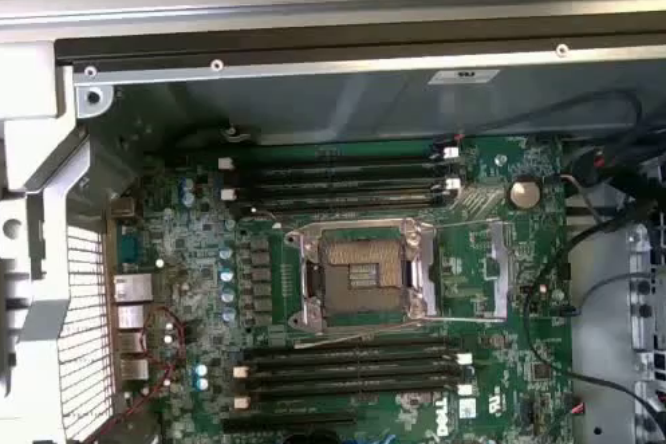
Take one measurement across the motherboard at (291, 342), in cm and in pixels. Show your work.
True size ≈ 30.6 cm
Opposite edges: (119, 348), (570, 334)
Size in pixels = √((570 - 119)² + (348 - 334)²) = 451 px
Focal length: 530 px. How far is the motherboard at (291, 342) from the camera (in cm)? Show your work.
Distance = focal length · true size / size in pixels = 530 · 30.6 / 451 = 36.0 cm
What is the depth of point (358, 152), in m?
0.357
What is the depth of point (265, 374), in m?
0.358
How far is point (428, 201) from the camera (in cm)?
35.5
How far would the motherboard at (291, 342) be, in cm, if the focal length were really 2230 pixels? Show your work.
Distance = focal length · true size / size in pixels = 2230 · 30.6 / 451 = 151.3 cm
